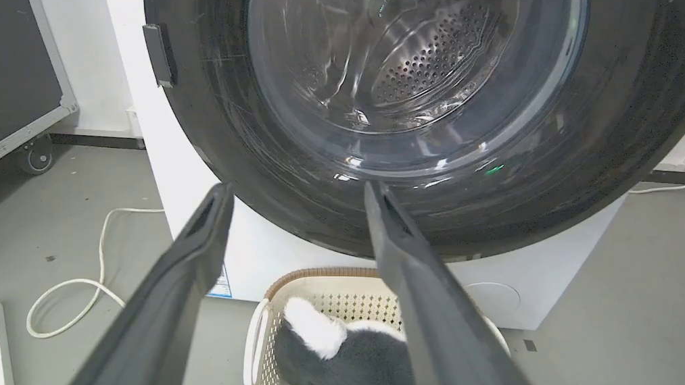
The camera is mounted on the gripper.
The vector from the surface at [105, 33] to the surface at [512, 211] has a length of forty-two inches.
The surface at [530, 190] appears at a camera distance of fourteen inches.
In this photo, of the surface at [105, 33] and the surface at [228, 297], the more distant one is the surface at [105, 33].
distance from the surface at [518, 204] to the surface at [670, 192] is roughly thirty-eight inches
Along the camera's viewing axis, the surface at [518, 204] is fifteen inches out.
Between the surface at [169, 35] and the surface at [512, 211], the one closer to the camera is the surface at [169, 35].
